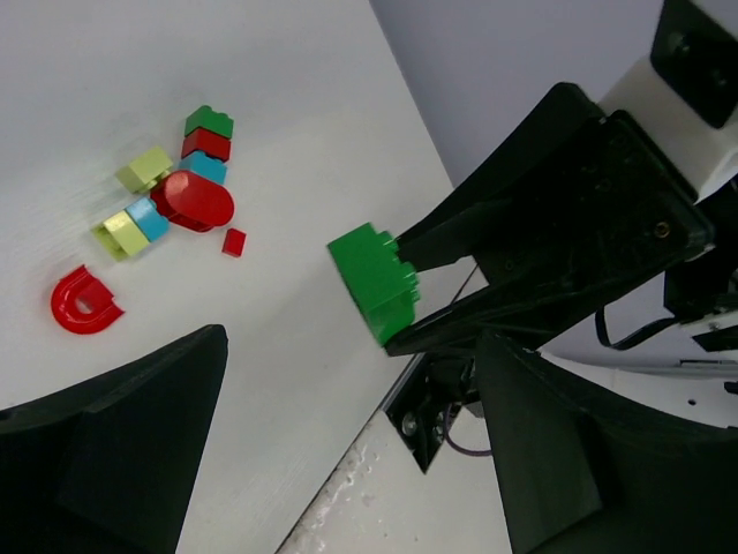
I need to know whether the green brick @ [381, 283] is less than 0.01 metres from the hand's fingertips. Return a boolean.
false
